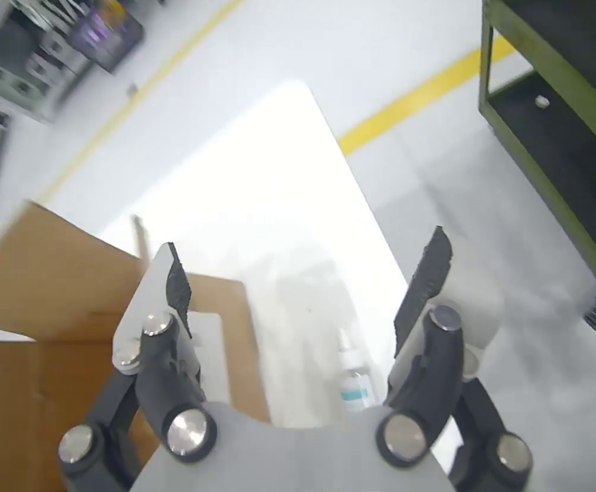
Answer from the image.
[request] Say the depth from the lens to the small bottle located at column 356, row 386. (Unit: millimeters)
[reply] About 326 mm from the camera.
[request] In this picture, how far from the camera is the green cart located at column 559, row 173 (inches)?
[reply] Close to 25.7 in.
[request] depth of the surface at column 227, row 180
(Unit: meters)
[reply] It's 0.514 m away.
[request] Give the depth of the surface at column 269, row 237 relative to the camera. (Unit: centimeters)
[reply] The camera is 44.0 cm from the surface at column 269, row 237.
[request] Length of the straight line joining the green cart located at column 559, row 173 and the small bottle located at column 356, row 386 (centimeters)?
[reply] They're about 74.9 cm apart.
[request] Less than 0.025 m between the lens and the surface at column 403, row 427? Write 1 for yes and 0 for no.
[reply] 0
